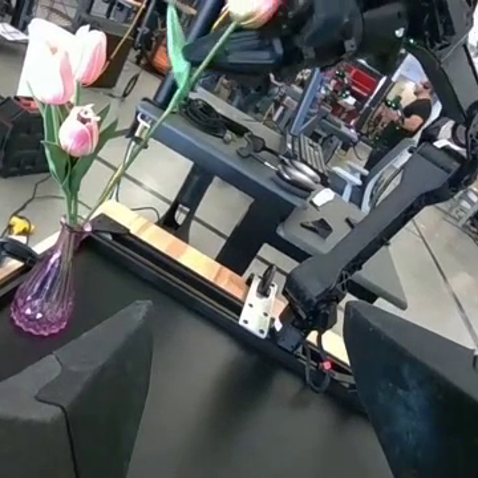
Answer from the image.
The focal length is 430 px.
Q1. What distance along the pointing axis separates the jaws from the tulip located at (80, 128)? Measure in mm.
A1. Estimated 256 mm.

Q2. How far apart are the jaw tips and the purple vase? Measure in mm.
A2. 430 mm in a straight line.

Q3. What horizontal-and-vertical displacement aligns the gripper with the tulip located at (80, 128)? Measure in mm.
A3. 117 mm left and 25 mm up in the gripper's own frame.

